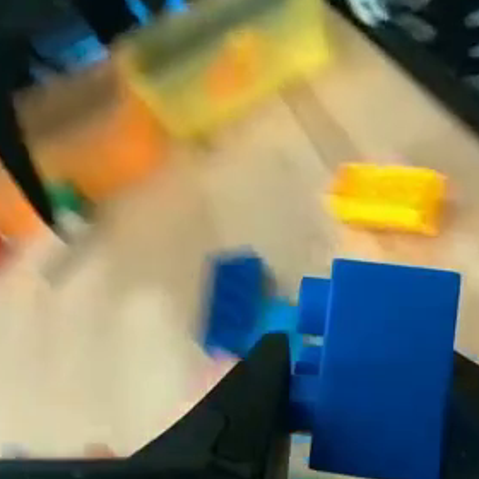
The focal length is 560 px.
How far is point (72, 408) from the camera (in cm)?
35.4
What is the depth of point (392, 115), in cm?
42.3
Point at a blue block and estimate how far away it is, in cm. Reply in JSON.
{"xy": [380, 312], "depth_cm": 8.0}
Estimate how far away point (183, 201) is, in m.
0.455
